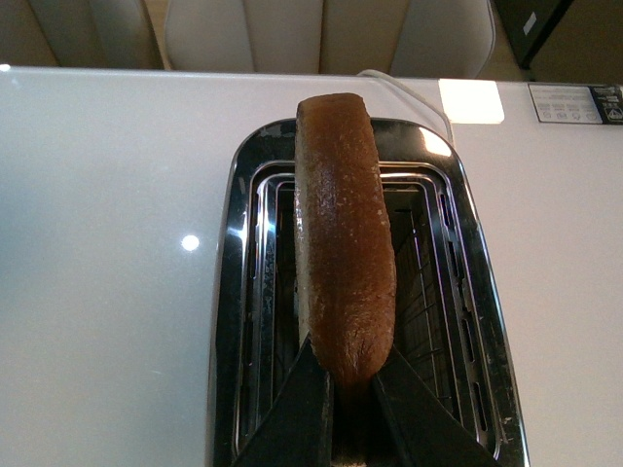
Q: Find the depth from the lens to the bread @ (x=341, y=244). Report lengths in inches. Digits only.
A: 3.3
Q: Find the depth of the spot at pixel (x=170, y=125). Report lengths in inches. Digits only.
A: 19.5
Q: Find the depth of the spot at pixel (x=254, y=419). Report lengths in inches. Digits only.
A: 7.0
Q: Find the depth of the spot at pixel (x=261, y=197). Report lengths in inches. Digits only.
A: 9.2
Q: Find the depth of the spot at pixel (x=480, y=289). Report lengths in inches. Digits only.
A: 8.3
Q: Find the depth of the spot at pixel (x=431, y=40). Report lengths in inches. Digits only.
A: 23.9
